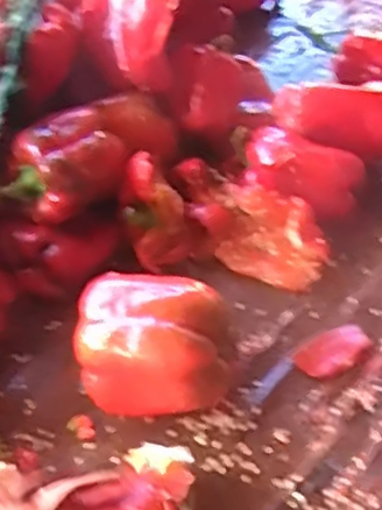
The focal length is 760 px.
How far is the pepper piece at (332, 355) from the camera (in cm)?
61.5
